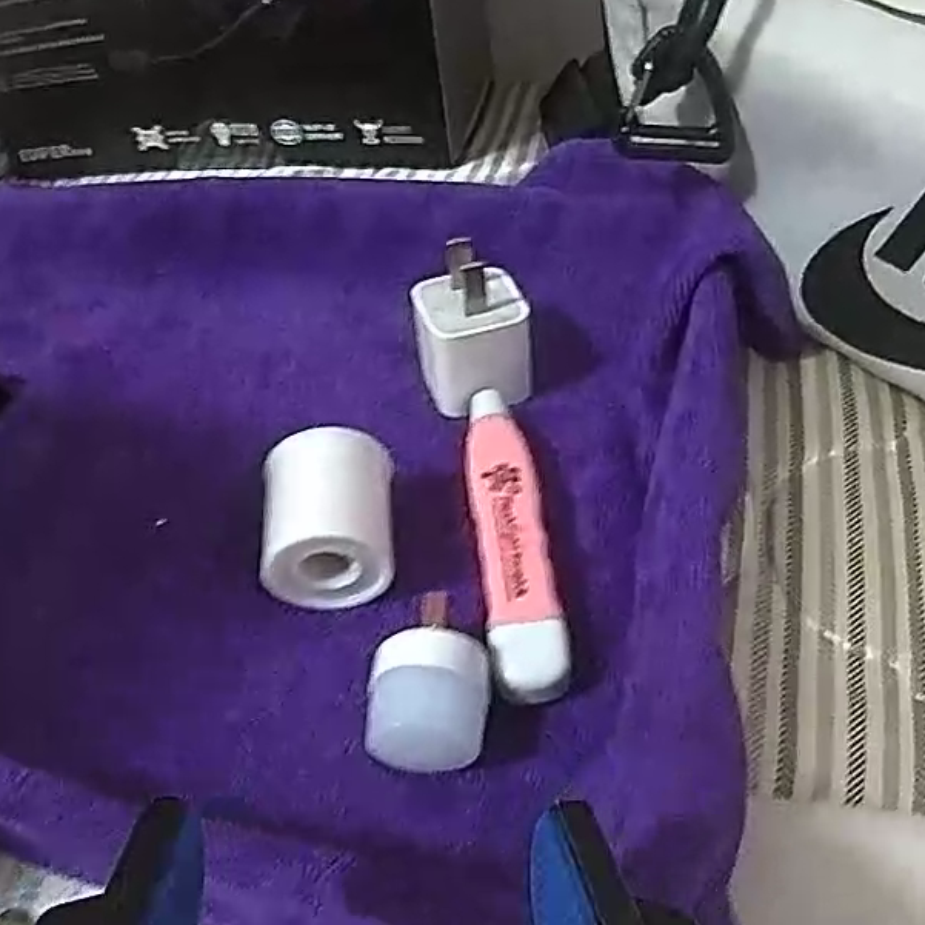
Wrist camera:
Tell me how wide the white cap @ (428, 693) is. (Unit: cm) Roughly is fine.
2 centimetres
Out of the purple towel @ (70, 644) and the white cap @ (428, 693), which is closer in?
the white cap
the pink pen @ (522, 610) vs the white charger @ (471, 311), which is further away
the white charger
